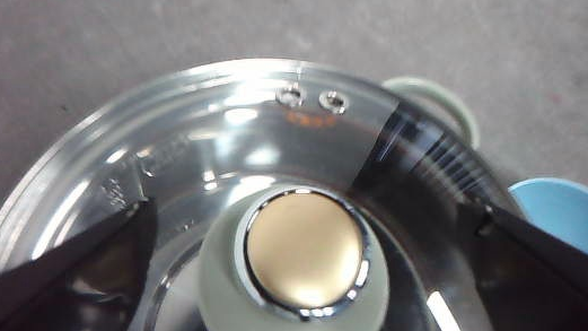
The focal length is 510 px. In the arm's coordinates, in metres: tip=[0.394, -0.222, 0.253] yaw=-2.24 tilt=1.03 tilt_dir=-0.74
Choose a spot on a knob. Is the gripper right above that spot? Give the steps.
Knob: at (306, 254)
Going straight down, the gripper lands at: (292, 276)
Offset right in the picture ≈ 0.006 m
Offset up in the picture ≈ 0.007 m
Picture right, in the arm's axes = (cos(yaw), sin(yaw)) = (cos(-2.24), sin(-2.24)) = (-0.620, -0.784)
Picture up, in the arm's axes = (-sin(yaw), cos(yaw)) = (0.784, -0.620)
Move = offset right * picture right + offset up * picture up = 0.006 * (-0.620, -0.784) + 0.007 * (0.784, -0.620) = (0.002, -0.009) m
Goal = tip + move = (0.394, -0.222) + (0.002, -0.009) = (0.396, -0.231) m
Distance to move = sqrt(0.002^2 + (-0.009)^2) = 0.009 m
Lined up (within 0.02 m)? 0.009 < 0.02, so yes
